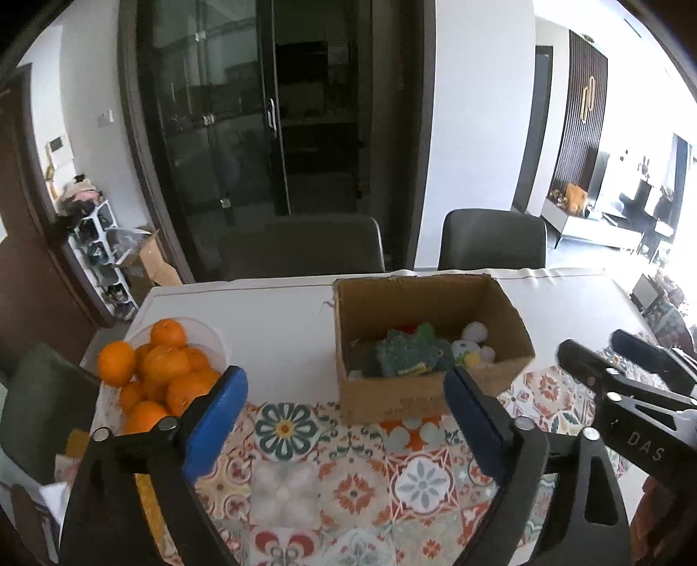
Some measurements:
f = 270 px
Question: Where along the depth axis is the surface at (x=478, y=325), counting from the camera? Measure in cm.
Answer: approximately 37.1 centimeters

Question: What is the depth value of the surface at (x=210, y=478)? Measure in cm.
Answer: approximately 28.1 centimeters

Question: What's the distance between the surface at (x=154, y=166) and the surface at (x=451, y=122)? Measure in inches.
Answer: approximately 63.4 inches

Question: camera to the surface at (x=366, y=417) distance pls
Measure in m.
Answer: approximately 0.325 meters

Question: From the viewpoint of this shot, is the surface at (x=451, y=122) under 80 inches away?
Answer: yes

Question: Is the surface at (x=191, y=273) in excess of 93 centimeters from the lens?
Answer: yes

